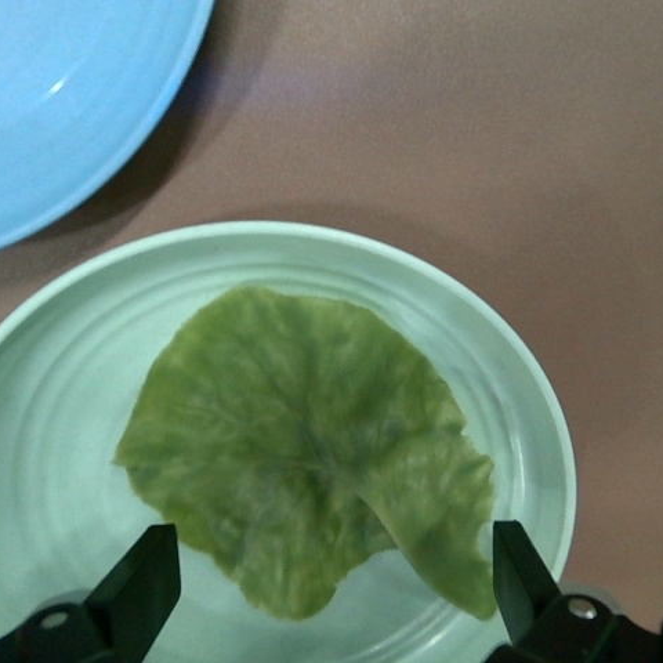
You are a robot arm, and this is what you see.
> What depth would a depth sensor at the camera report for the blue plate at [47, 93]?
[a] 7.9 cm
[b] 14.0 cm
b
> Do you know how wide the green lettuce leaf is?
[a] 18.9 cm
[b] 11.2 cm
b
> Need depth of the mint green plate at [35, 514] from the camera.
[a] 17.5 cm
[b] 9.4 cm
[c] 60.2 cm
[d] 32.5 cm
a
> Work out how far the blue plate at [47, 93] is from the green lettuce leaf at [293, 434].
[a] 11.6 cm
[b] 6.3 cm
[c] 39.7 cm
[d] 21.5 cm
a
